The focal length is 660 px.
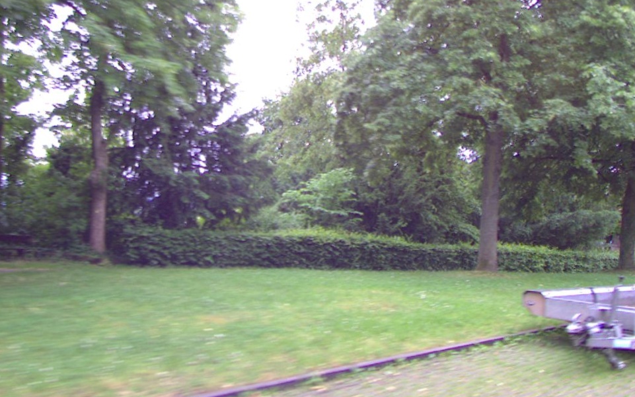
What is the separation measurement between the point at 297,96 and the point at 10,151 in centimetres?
1346

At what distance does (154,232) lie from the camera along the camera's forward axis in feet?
58.5

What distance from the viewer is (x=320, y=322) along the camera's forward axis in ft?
25.5

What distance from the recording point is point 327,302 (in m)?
9.35

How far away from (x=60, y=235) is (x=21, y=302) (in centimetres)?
1346

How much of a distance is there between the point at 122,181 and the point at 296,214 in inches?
275

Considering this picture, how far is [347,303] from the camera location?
9327 millimetres

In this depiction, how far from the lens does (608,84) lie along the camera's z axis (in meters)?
13.5

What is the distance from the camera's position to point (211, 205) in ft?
66.1

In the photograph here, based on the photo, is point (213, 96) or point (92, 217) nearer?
point (92, 217)

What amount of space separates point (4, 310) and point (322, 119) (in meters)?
23.5

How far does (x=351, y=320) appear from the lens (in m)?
8.04

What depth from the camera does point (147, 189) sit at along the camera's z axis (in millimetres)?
19630

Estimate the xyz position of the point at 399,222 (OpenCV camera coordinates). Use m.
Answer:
(3.24, 0.96, 27.37)

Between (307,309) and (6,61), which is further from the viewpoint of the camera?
(307,309)

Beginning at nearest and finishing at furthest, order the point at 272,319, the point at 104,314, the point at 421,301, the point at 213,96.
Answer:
the point at 104,314 → the point at 272,319 → the point at 421,301 → the point at 213,96

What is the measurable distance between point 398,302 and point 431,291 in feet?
6.14

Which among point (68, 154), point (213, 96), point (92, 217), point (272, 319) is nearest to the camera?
point (272, 319)

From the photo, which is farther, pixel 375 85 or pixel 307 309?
pixel 375 85

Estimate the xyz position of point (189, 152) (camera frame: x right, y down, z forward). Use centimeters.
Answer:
(-422, -146, 2140)

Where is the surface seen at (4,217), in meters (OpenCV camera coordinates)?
(-9.69, 0.56, 19.26)

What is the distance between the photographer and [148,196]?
64.3 feet

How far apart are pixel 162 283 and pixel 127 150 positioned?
34.3ft
